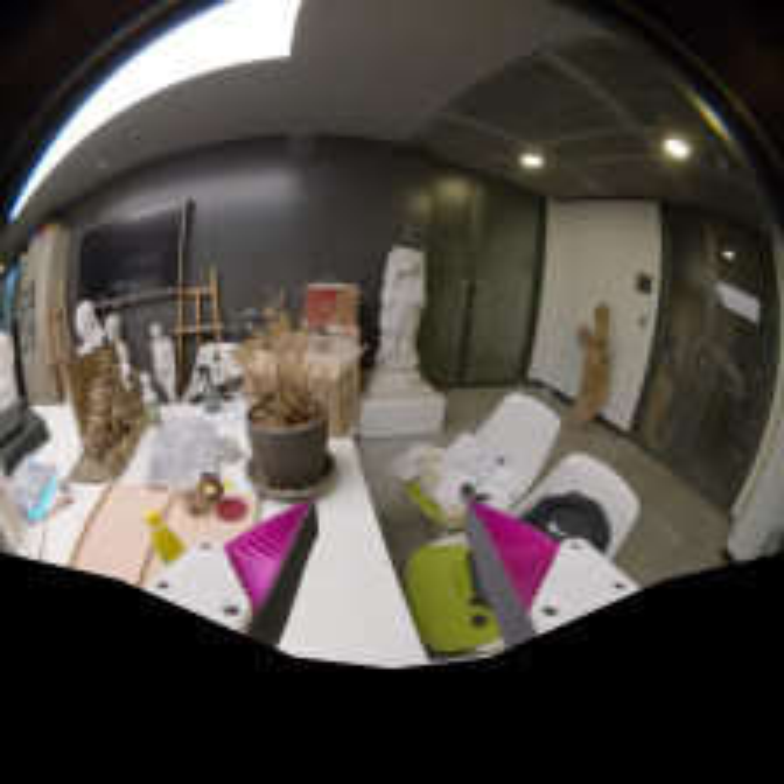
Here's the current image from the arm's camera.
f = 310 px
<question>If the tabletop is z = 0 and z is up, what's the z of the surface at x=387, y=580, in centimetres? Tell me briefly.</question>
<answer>Its height is 0.0 centimetres.</answer>
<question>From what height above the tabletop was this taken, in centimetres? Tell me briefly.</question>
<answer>The camera is at 57.0 centimetres.</answer>
